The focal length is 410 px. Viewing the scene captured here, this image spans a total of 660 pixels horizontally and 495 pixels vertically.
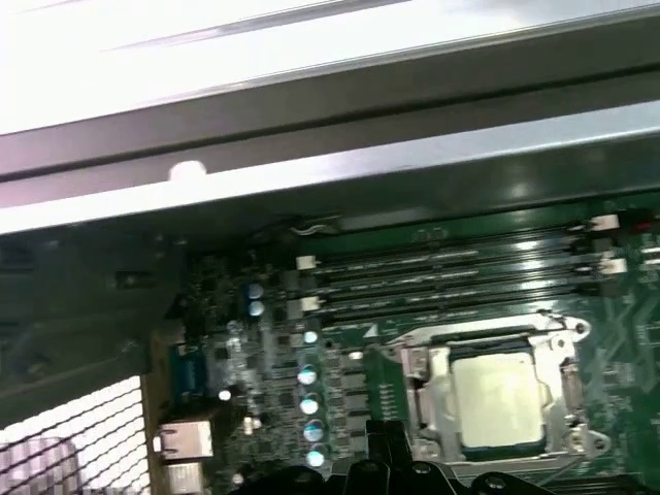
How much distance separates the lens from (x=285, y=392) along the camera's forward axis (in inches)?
8.52

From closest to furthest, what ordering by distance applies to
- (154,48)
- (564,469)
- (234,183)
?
(234,183) → (564,469) → (154,48)

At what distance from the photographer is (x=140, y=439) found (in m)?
0.183

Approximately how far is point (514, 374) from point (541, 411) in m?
0.022

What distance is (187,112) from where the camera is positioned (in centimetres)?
7.2

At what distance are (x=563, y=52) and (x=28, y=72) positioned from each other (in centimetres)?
31.4

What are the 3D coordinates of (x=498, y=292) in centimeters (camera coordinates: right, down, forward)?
(8.5, 2.0, 20.6)

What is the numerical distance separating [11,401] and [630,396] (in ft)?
0.832

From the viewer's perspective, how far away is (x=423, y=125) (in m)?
0.069

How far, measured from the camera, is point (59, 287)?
0.368 feet

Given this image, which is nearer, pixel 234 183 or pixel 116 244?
pixel 234 183

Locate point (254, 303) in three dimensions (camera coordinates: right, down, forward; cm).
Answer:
(-4.0, 2.7, 21.4)

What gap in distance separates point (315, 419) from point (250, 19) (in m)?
0.238

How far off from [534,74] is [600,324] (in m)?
0.180

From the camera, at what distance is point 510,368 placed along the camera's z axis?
0.196m

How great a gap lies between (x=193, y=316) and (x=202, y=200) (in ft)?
0.527

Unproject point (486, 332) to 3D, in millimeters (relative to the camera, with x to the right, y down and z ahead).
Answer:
(78, 41, 205)

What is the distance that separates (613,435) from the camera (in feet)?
0.645

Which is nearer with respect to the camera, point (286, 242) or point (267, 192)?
point (267, 192)

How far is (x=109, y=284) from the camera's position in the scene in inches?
5.26

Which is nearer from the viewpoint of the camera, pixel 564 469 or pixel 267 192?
pixel 267 192

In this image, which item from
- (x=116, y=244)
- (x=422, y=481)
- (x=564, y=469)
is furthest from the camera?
(x=564, y=469)

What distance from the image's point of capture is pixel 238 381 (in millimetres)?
220
